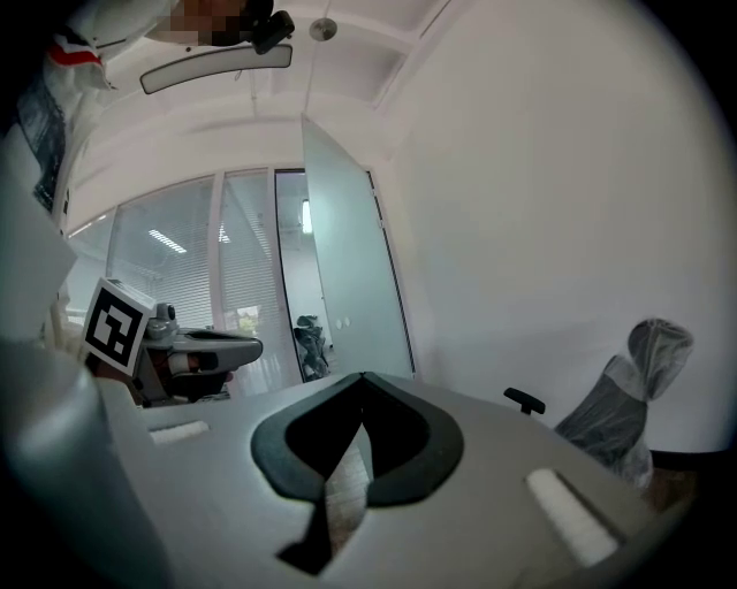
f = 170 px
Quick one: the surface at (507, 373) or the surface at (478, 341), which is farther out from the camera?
the surface at (478, 341)

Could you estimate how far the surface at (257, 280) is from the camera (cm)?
100.5 cm

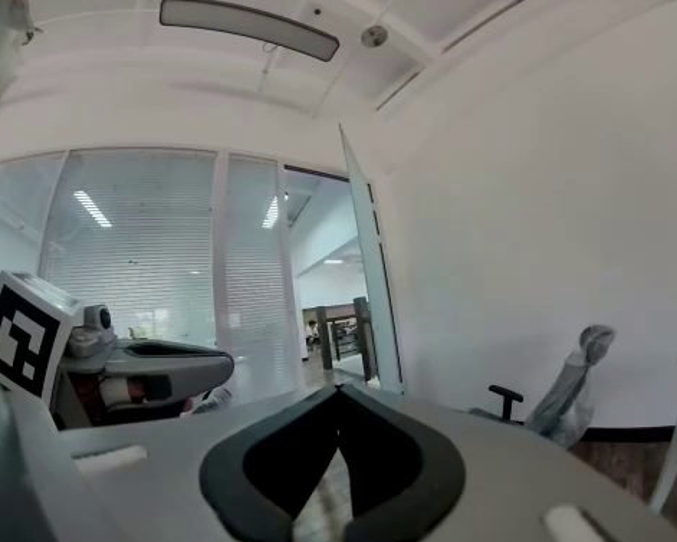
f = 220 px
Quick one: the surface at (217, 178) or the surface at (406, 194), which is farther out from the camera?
the surface at (406, 194)

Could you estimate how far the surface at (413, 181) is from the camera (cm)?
184.0 cm

